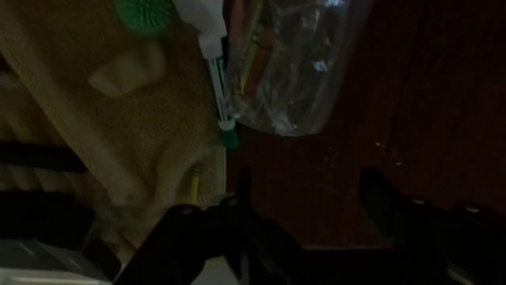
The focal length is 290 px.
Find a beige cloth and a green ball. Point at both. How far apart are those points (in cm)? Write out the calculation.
Beige cloth: at (139, 135), depth ≈ 28.5 cm
Green ball: at (144, 14), depth ≈ 19.9 cm
Offset in the image plane ≈ 8.8 cm
Depth offset = 28.5 - 19.9 = 8.6 cm
Total distance = sqrt(offset in the image plane^2 + depth offset^2) = sqrt(8.8^2 + 8.6^2) = 12.3 cm
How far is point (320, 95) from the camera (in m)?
0.24
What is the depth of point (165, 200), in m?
0.35
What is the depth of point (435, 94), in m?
0.26
